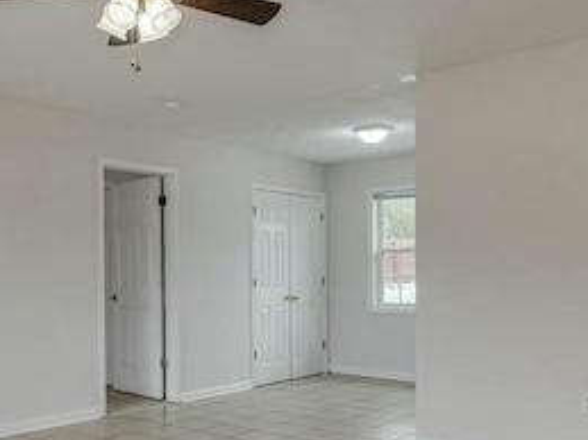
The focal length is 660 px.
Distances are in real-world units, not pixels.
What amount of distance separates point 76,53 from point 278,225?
3636 millimetres

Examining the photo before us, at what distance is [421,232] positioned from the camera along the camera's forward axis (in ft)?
14.6

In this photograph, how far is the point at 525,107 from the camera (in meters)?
4.11

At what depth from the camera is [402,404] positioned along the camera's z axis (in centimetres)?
588

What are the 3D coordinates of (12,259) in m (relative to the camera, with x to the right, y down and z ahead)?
(-2.07, 0.30, 4.68)

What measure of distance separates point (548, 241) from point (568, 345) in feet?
1.99

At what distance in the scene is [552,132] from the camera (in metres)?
4.02

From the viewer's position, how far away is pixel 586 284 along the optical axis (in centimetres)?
386

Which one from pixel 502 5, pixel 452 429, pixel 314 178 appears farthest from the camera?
pixel 314 178

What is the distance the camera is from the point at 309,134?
20.2 feet

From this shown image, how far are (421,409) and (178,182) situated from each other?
295 centimetres

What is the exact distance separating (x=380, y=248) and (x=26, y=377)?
13.5ft

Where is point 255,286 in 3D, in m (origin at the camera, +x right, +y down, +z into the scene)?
(-0.42, 0.70, 6.75)

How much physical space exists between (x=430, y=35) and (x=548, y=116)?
0.88m

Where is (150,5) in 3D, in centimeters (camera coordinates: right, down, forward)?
(-53, -77, 241)

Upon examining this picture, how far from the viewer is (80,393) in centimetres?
507

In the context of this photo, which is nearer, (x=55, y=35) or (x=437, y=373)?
(x=55, y=35)

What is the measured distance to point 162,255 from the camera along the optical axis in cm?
596

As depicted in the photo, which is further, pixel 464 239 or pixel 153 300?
pixel 153 300

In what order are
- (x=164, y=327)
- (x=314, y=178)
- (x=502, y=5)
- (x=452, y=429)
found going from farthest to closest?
1. (x=314, y=178)
2. (x=164, y=327)
3. (x=452, y=429)
4. (x=502, y=5)

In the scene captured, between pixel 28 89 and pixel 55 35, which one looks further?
pixel 28 89

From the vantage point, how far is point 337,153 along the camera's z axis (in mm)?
7130

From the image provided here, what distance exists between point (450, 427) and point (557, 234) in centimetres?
137
